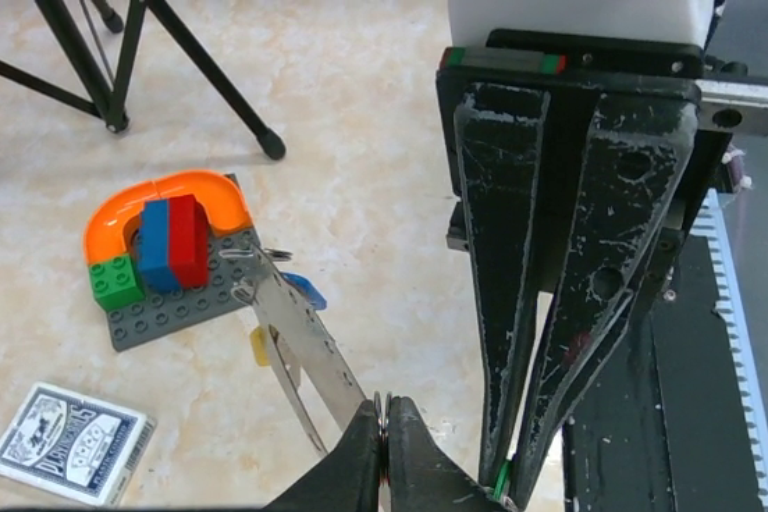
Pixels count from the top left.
Q1. Is the tripod near (102, 105) more or less of a hazard to an arm working on the right side of the view than to one on the left? Answer in JSON.
A1. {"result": "less"}

Q2. If the items were listed from top to bottom as they appear in the image, would the orange arch near (114, 223) come after the tripod near (102, 105)? Answer in JSON.
A2. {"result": "yes"}

Q3. If each half of the frame held a separate inventory, which half's inventory, left or right, would contain the orange arch near (114, 223)? Answer in JSON.
A3. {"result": "left"}

Q4. If the robot must leave behind whichever item appears nearer the bottom of the photo, which of the tripod near (102, 105) or the orange arch near (114, 223) does it take? Answer in JSON.
A4. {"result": "the tripod"}

